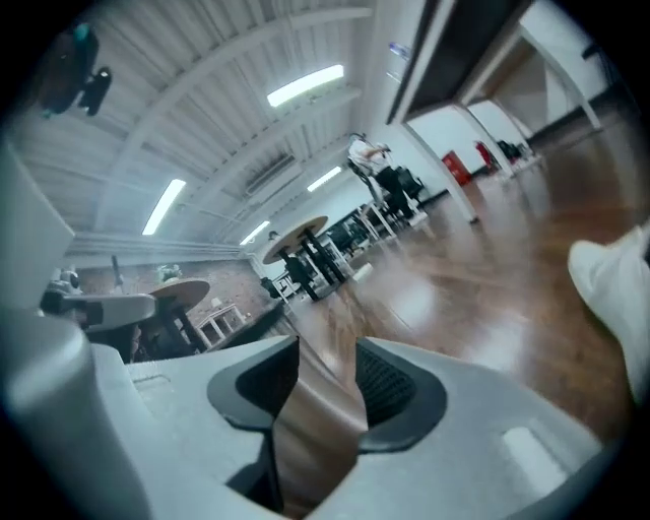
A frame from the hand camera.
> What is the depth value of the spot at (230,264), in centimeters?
Approximately 463.2 cm.
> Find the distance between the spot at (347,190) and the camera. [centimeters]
Looks like 496.5 cm.
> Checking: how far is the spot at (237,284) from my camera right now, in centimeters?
Estimated at 434.9 cm.
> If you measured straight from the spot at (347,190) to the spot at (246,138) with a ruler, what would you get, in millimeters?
Roughly 3545 mm in a straight line.
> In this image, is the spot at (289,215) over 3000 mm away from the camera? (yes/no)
yes
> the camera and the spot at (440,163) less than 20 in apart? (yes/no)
no
